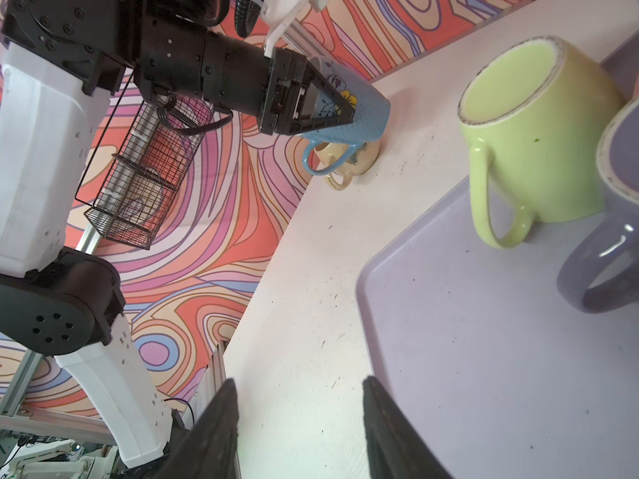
the lilac plastic tray @ column 508, row 373 range from camera: 8.0 in
closer to viewer the spot at column 305, row 426 vs the spot at column 469, row 312: The spot at column 469, row 312
the spot at column 284, row 71/the tilted pale-blue floral ceramic mug @ column 373, row 109 farther from lens: The tilted pale-blue floral ceramic mug @ column 373, row 109
estimated depth of the spot at column 194, row 62: 8.7 in
